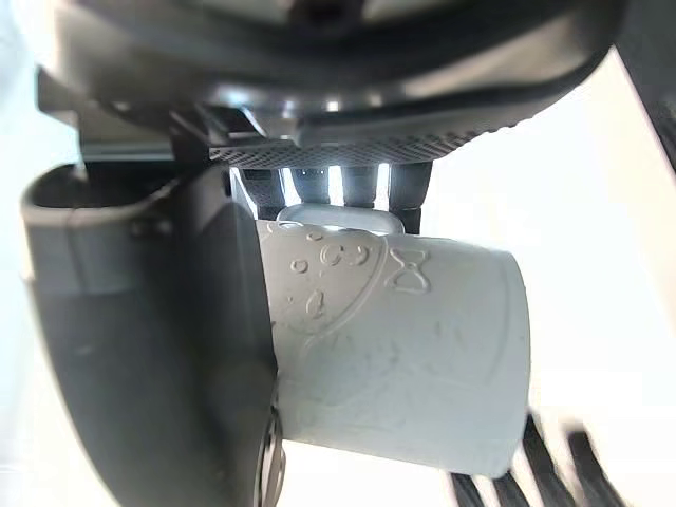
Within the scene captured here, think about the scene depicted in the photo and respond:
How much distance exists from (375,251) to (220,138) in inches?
1.99

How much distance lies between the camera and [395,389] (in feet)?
0.267

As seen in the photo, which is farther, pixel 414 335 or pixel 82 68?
pixel 414 335

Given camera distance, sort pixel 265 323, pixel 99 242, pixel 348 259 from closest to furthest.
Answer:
pixel 99 242, pixel 265 323, pixel 348 259

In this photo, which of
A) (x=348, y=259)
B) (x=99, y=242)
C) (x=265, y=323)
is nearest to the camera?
(x=99, y=242)

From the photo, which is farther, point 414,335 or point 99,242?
point 414,335

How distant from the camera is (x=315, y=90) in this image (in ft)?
0.171

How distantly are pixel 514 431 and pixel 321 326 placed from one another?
0.181 ft

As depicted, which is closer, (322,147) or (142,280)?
(142,280)

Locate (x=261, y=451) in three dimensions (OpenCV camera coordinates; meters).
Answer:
(-0.018, 0.043, 0.072)

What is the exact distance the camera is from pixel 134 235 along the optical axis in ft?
0.144

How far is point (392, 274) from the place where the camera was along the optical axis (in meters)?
0.091

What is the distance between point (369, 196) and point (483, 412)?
90 mm

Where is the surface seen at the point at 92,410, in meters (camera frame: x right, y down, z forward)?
(-0.036, 0.022, 0.046)

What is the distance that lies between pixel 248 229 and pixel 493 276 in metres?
0.067

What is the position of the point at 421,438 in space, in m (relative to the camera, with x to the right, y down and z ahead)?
(0.020, 0.046, 0.081)

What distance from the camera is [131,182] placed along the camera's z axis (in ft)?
0.161

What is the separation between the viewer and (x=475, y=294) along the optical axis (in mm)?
87

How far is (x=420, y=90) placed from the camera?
5.4cm

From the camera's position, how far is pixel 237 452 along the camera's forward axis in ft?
0.210

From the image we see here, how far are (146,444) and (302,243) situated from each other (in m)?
0.063

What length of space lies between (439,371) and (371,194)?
8.0 cm

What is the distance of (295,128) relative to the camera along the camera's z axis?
6.2cm
